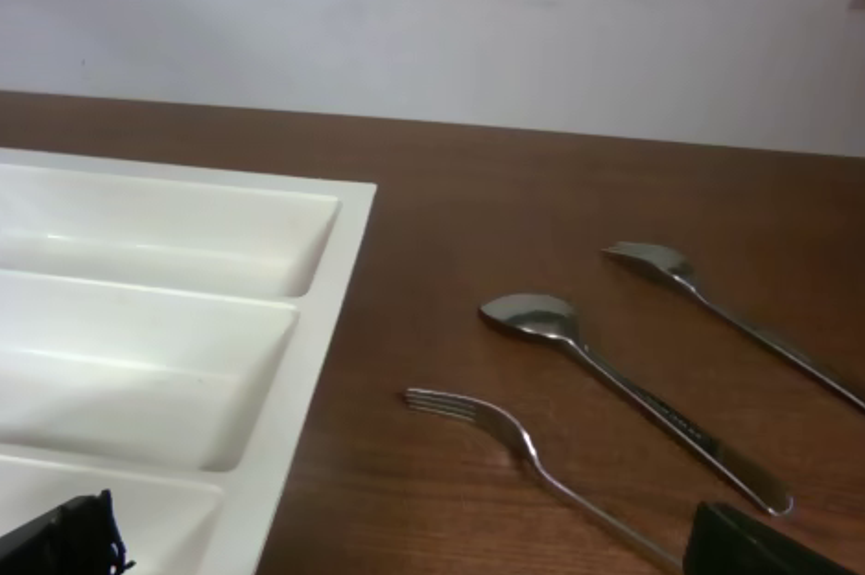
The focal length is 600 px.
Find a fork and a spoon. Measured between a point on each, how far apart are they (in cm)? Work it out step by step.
Fork: pixel (657, 262), depth ≈ 39.9 cm
Spoon: pixel (532, 314), depth ≈ 35.5 cm
Difference across the image ≈ 10.0 cm
Depth difference = 39.9 - 35.5 = 4.4 cm
Distance = sqrt(difference across the image^2 + depth difference^2) = sqrt(10.0^2 + 4.4^2) = 10.9 cm
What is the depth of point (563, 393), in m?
0.321
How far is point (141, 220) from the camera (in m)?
0.389
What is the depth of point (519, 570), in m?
0.246
